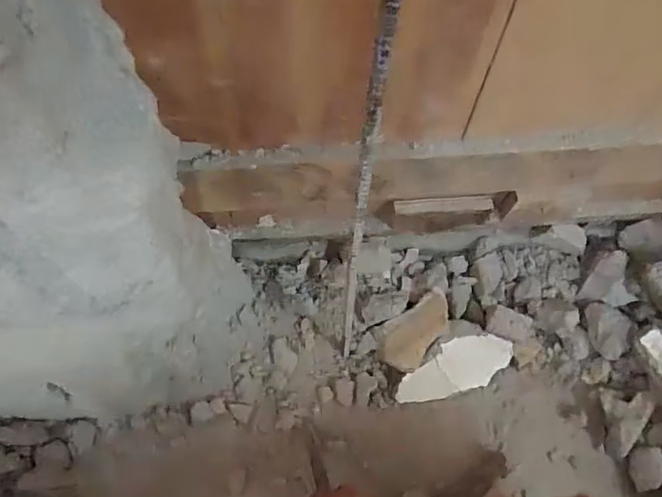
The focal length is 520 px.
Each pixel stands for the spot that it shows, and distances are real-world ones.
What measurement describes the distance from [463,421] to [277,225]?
0.361 meters

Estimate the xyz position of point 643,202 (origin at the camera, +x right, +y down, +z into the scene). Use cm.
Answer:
(43.3, -6.3, 70.8)

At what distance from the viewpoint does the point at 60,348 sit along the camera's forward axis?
510 millimetres

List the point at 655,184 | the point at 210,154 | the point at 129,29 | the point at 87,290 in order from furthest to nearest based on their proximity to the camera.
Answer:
the point at 655,184
the point at 210,154
the point at 87,290
the point at 129,29

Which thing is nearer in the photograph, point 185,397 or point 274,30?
point 274,30

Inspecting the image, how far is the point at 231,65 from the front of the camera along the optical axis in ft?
1.465

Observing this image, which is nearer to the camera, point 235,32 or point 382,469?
point 235,32

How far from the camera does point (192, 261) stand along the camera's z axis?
1.622 feet

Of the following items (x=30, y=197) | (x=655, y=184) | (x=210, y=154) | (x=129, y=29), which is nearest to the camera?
(x=30, y=197)

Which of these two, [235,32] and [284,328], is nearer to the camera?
[235,32]

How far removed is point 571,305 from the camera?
74.3 cm

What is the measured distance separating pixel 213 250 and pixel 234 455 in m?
0.268

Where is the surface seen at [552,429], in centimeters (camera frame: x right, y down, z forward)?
(30.2, 24.5, 70.0)

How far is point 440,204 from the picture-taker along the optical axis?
25.72 inches

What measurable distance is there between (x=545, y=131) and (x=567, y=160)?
5.1 cm

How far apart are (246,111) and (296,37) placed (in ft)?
0.308

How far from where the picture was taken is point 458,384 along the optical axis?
708 mm

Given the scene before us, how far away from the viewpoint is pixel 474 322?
754 millimetres

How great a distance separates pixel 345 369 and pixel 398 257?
180mm

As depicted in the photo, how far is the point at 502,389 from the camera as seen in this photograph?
2.364 ft

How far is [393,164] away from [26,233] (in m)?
0.355

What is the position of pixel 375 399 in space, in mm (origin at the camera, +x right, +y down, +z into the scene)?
(60, 203, 700)

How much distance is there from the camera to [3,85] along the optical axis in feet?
0.783
